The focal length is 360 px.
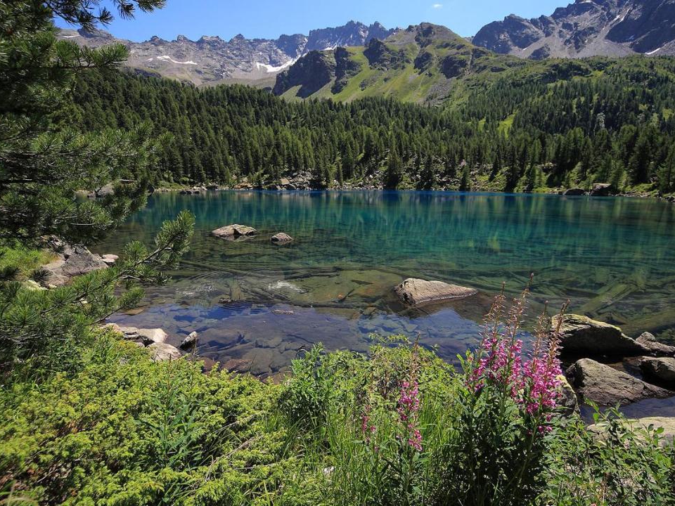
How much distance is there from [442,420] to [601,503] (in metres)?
2.65

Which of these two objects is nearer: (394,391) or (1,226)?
(1,226)

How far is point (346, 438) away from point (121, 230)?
139 feet

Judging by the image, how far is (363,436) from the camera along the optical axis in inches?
217

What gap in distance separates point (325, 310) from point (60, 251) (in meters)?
12.5

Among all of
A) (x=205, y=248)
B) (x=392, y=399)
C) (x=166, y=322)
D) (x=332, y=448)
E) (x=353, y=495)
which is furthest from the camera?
(x=205, y=248)

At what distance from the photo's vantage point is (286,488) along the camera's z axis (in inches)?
176

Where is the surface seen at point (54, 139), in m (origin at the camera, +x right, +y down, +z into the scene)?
(-4.37, -1.76, 5.62)

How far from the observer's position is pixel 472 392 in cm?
391

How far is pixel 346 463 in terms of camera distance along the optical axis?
516cm

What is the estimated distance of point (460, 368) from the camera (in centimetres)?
1220

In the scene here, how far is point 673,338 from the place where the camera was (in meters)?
15.3

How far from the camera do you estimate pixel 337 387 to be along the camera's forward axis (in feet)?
23.6

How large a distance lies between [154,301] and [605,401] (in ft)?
63.6

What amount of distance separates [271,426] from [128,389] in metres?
2.35

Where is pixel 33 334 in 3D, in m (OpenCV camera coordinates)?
(-4.74, 1.27, 5.67)

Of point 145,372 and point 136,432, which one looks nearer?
point 136,432

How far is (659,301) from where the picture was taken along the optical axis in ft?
63.7

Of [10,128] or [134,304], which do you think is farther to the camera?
[134,304]

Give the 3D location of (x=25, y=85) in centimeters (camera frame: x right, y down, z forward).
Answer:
(-405, -218, 473)

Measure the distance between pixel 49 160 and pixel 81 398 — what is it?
3693mm

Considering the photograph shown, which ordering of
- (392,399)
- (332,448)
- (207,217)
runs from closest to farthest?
(332,448), (392,399), (207,217)

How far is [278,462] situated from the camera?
5178 mm
